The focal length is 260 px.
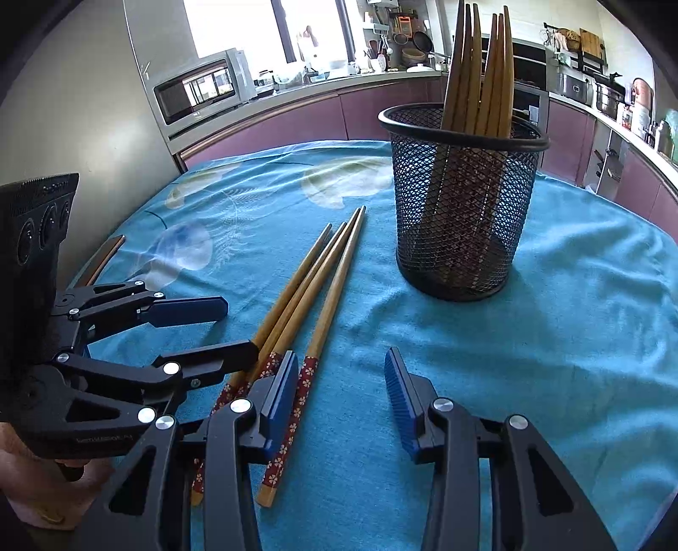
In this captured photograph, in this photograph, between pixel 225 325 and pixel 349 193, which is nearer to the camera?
pixel 225 325

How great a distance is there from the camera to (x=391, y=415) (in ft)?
0.345

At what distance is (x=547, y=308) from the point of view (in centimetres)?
12.0

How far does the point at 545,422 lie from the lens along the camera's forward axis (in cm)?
8.1

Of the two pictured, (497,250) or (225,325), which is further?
(225,325)

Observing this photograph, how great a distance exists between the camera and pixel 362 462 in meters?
0.093

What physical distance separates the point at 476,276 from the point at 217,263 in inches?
7.57

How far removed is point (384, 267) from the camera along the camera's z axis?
0.540 feet

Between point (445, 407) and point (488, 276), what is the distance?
0.086 meters

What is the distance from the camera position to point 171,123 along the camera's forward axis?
58.6 centimetres

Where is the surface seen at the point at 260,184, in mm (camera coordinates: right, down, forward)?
(-101, -137, 295)

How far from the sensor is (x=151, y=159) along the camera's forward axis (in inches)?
15.98

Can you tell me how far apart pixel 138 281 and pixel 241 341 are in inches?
4.05

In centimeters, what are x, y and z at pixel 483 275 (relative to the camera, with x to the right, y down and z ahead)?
(7.7, -1.0, 12.6)

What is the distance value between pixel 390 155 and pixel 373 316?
23.7 centimetres

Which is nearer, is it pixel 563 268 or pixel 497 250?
pixel 497 250

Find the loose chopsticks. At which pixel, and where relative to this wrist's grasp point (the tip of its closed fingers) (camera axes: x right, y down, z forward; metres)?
(305,297), offset (-0.022, -0.034, 0.022)

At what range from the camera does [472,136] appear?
0.236ft

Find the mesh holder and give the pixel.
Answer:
(464, 204)
